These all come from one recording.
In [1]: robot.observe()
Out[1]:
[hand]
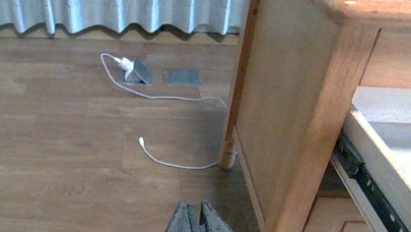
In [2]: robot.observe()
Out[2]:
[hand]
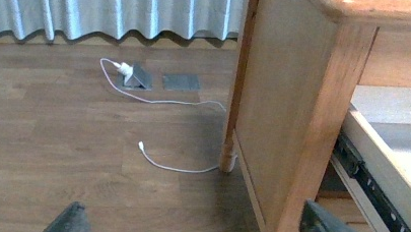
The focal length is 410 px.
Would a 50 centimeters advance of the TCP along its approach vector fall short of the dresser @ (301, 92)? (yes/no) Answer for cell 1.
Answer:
no
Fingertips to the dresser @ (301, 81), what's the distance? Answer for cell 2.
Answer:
roughly 42.2 centimeters
